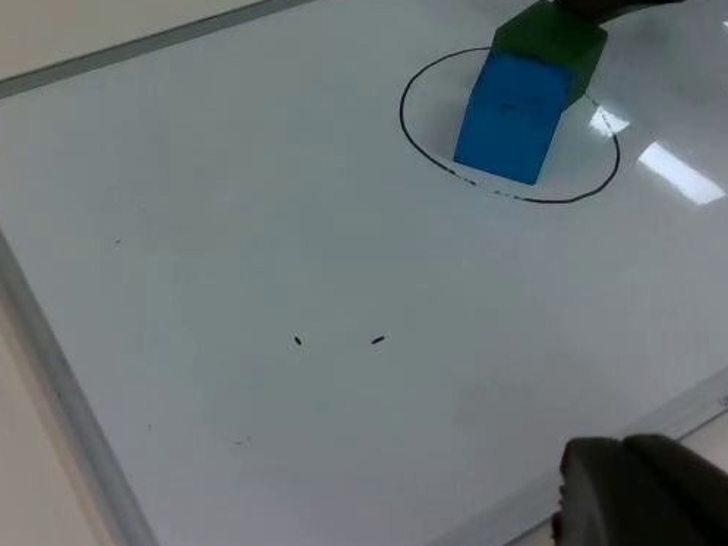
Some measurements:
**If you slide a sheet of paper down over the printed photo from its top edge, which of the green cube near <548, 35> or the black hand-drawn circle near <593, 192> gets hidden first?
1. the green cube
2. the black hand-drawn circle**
1

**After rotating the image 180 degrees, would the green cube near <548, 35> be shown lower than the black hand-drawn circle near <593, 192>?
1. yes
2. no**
1

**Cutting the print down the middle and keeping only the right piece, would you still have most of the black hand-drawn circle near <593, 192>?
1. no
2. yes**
2

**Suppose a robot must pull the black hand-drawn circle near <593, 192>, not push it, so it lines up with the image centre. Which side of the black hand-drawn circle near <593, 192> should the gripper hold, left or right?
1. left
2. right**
1

